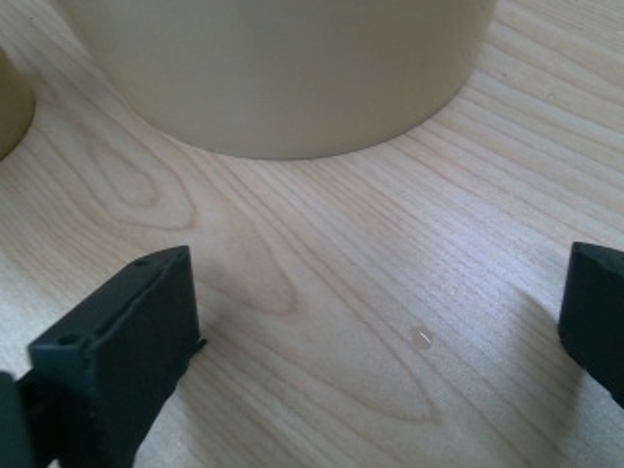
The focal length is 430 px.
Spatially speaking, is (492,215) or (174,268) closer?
(174,268)

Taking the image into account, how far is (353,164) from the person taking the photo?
4.83 inches

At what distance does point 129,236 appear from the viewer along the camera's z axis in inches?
4.56

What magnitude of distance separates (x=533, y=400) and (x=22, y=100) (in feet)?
0.534

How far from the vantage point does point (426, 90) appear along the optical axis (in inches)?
4.56

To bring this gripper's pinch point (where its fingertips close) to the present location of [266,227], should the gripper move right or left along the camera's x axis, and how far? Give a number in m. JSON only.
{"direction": "left", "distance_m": 0.029}

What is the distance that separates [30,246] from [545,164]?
0.472 feet

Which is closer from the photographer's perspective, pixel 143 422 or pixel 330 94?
pixel 143 422

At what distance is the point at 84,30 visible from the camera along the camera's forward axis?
0.345 ft

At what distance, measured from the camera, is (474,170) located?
119mm

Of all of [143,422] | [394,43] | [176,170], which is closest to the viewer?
[143,422]

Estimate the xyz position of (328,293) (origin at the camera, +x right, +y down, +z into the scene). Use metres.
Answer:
(0.004, 0.015, 0.105)

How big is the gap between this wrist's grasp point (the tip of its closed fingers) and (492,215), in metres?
0.034

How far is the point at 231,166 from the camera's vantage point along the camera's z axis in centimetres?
12.5

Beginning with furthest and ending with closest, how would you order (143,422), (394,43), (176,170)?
1. (176,170)
2. (394,43)
3. (143,422)

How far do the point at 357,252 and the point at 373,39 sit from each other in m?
0.051

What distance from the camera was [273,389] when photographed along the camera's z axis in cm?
9.5

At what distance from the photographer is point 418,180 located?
0.119 metres

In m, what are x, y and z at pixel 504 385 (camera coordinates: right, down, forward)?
(0.043, 0.034, 0.092)

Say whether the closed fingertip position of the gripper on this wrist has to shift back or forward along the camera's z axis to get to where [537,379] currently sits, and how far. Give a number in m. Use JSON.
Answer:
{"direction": "back", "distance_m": 0.019}

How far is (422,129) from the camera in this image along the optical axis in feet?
0.418

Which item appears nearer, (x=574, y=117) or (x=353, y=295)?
(x=353, y=295)

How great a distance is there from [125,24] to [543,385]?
0.397 feet

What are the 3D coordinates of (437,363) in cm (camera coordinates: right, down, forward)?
(2.9, 3.0, 9.5)

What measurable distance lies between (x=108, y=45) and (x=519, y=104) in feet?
0.386

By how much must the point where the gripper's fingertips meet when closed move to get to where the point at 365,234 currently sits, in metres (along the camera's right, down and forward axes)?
(-0.003, -0.006, 0.000)
